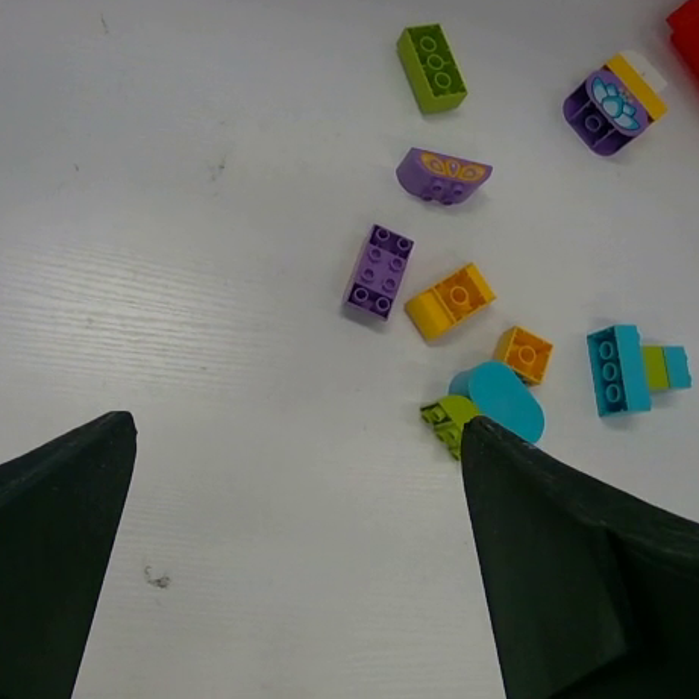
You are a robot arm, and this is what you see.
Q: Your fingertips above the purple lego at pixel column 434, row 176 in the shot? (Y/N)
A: N.
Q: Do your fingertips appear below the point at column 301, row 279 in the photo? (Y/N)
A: Y.
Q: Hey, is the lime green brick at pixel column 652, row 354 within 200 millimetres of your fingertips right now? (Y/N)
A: N.
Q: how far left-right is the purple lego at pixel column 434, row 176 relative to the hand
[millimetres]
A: Just about 87 millimetres right.
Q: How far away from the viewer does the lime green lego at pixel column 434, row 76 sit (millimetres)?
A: Depth: 445 millimetres.
